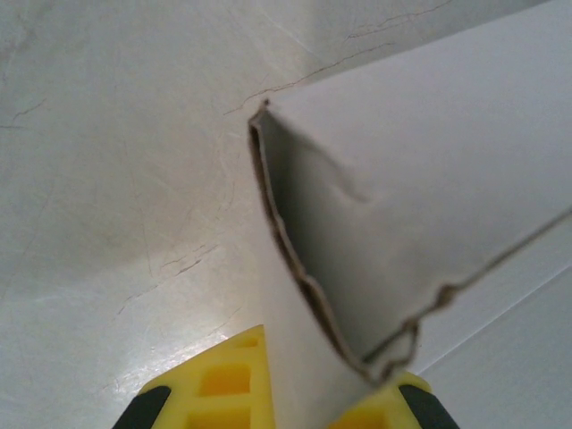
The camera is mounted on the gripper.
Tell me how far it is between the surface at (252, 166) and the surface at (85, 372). about 8.9 centimeters
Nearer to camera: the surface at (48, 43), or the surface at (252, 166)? the surface at (48, 43)
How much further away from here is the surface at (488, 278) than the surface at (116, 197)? about 7.0 centimeters
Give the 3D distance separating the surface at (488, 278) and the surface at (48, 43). about 20.7 centimeters
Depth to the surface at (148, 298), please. about 11.9 centimeters
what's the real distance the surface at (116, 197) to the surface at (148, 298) about 3.6 centimeters
